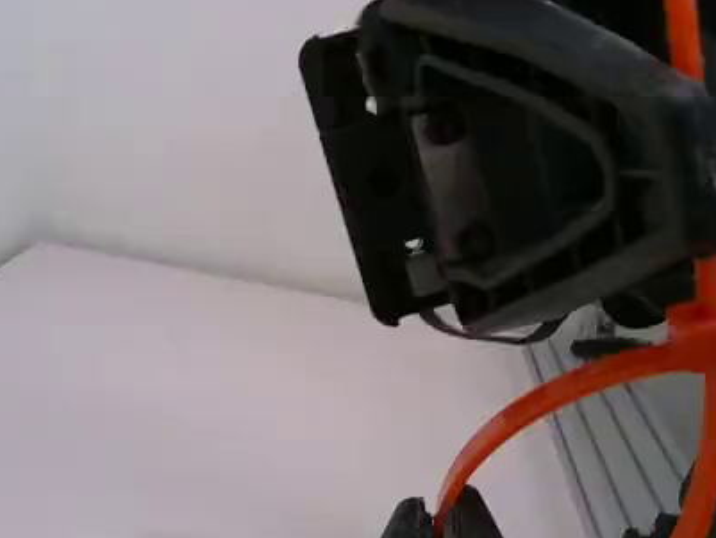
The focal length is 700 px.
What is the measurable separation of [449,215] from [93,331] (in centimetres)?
74.2

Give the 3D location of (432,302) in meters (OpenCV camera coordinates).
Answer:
(0.017, 0.008, 0.159)

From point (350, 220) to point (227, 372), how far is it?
2.074 ft

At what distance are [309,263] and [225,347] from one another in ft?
0.710

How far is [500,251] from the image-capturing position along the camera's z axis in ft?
0.404

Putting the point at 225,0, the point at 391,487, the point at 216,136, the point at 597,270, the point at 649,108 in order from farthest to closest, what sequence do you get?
the point at 216,136 > the point at 225,0 > the point at 391,487 > the point at 597,270 > the point at 649,108

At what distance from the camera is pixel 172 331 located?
2.723ft

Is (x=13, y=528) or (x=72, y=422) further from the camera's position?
(x=72, y=422)

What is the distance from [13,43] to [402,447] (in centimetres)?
65.3

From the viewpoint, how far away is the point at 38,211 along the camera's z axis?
38.84 inches

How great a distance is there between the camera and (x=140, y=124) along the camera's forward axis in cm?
93.2

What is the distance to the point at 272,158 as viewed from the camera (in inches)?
36.90

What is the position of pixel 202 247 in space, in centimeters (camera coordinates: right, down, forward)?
(-21.3, -2.9, 99.5)

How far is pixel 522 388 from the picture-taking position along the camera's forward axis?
0.844 metres

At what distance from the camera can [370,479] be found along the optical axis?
0.635 meters

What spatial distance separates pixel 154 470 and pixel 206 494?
5.1 cm

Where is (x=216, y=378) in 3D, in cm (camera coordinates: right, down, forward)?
(-14.7, 11.5, 75.2)

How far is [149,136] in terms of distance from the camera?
0.938m

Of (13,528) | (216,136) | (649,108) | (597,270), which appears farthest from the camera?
(216,136)

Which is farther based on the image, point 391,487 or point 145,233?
point 145,233

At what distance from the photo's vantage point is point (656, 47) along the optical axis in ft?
0.395

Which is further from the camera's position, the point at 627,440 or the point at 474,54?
the point at 627,440

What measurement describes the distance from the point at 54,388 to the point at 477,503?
67.4 cm
